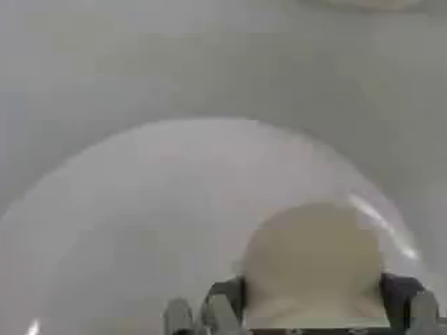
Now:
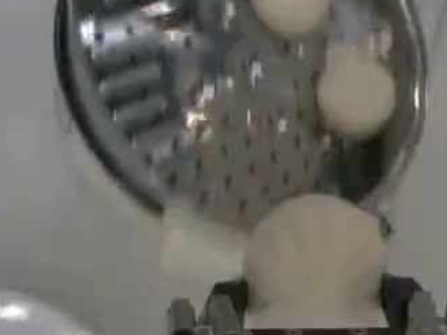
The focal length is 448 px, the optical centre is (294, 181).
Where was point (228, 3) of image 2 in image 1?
out of view
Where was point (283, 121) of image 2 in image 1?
out of view
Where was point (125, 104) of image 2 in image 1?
out of view
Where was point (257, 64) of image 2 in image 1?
out of view
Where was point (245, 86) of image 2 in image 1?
out of view
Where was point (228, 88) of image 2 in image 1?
out of view
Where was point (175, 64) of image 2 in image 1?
out of view
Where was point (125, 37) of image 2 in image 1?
out of view
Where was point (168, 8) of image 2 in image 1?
out of view
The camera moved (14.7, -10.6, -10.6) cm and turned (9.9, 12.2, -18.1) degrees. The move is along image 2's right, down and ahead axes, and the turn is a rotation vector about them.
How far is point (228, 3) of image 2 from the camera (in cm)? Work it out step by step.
In image 1: out of view, so can't triangulate
Depth by eye ≈ 38.4 cm
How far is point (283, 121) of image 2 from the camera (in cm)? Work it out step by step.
In image 1: out of view, so can't triangulate
Depth by eye ≈ 40.1 cm
